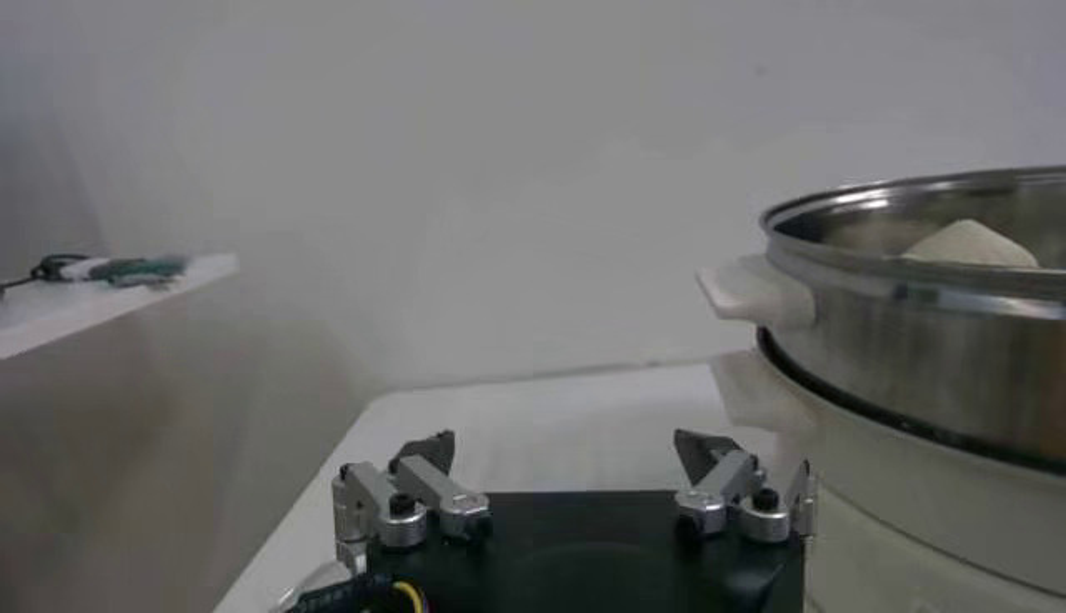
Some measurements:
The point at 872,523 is 9.7 centimetres above the table.
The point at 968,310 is 21.1 centimetres above the table.
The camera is 28.9 centimetres above the table.
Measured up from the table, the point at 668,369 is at 0.0 centimetres.
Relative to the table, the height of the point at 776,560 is 19.7 centimetres.
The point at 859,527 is 9.1 centimetres above the table.
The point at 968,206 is 20.3 centimetres above the table.
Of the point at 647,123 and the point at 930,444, the point at 647,123 is higher.
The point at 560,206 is 20.7 centimetres above the table.
